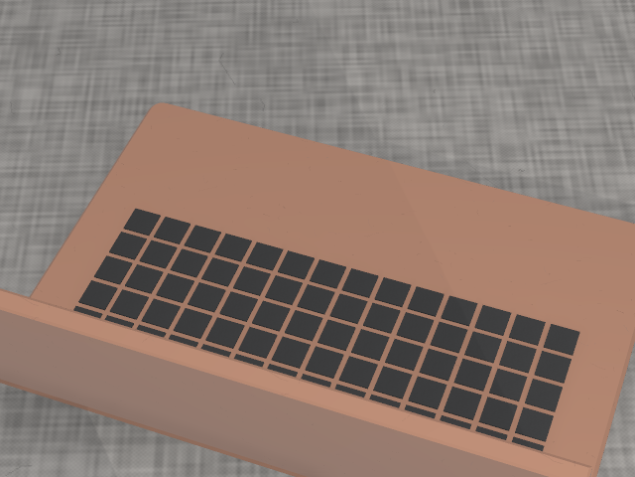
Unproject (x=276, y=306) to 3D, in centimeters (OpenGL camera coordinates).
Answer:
(-2.2, -3.7, -77.3)

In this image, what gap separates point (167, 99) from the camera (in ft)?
2.948

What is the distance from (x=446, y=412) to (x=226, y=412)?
0.536 ft

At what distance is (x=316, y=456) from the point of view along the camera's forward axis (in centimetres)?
63.6

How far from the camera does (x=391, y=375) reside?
74.2 centimetres

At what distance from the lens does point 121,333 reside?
538 mm

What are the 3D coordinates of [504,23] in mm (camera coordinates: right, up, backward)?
(124, 143, -941)

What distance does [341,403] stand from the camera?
516 mm

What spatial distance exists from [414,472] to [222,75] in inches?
15.62

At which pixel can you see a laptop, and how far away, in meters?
(330,310), 0.772 meters

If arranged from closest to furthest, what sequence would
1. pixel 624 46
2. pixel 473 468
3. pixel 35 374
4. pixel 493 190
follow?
pixel 473 468
pixel 35 374
pixel 493 190
pixel 624 46

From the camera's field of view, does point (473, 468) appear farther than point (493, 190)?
No

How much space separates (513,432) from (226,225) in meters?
0.208

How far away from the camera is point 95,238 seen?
2.652ft

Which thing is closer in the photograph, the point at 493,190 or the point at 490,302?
the point at 490,302

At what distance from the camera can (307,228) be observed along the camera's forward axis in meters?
0.811

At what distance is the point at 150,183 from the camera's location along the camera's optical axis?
32.89 inches
